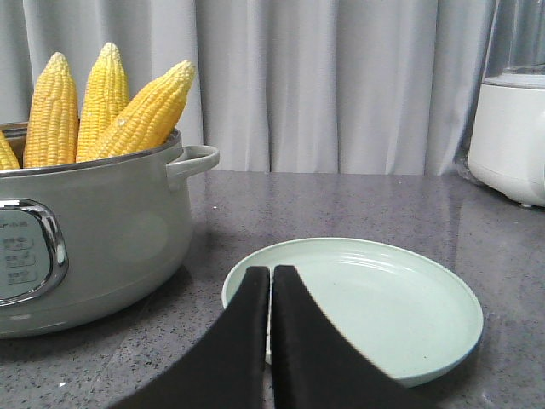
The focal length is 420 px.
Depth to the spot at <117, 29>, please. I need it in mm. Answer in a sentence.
The camera sees the spot at <117, 29> at a depth of 740 mm.

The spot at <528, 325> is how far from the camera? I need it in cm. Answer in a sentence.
The spot at <528, 325> appears at a camera distance of 34.2 cm.

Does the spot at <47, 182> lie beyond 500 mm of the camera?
no

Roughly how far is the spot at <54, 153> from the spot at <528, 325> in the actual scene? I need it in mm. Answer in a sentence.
The distance from the spot at <54, 153> to the spot at <528, 325> is 448 mm.

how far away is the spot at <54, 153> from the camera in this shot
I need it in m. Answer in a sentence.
Seen from the camera, the spot at <54, 153> lies at a depth of 0.415 m.

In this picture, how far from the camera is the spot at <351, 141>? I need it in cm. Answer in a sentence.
Seen from the camera, the spot at <351, 141> lies at a depth of 77.7 cm.

